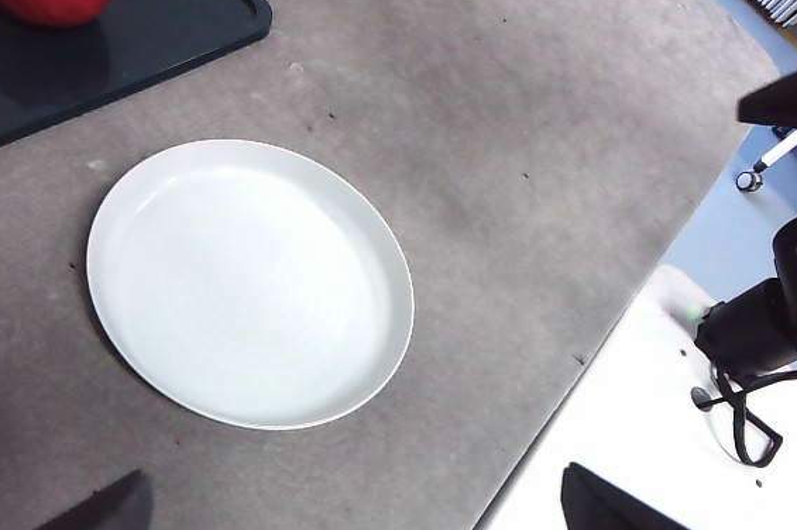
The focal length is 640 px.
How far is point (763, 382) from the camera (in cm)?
50.2
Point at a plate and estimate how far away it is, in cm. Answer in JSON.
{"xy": [250, 281], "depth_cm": 37.5}
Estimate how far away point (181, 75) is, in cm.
42.8
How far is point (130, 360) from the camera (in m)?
0.32
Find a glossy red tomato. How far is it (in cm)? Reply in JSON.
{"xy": [58, 16], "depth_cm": 37.9}
